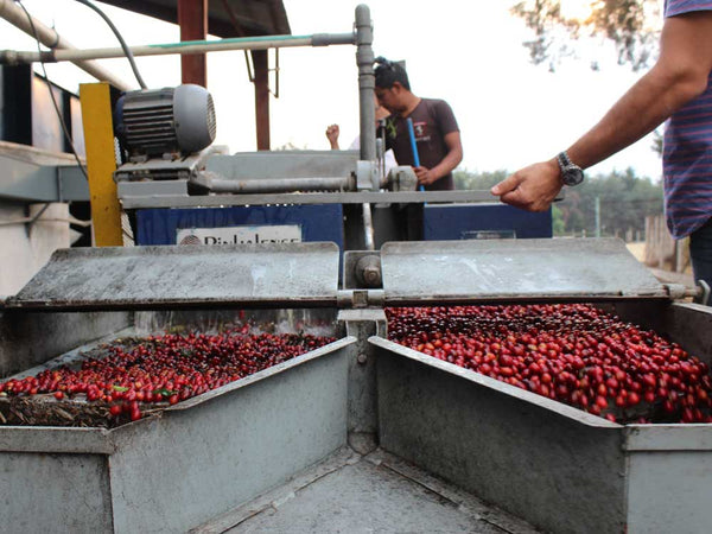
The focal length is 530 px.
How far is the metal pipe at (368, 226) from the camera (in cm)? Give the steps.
Opposite edges: (366, 202), (370, 250)
Real size: about 26.6 cm
Size in the image = sqrt((370 - 366)^2 + (250 - 202)^2) = 48 px
Distance from the camera = focal length * real size / size in the image = 530 * 26.6 / 48 = 293.7 cm
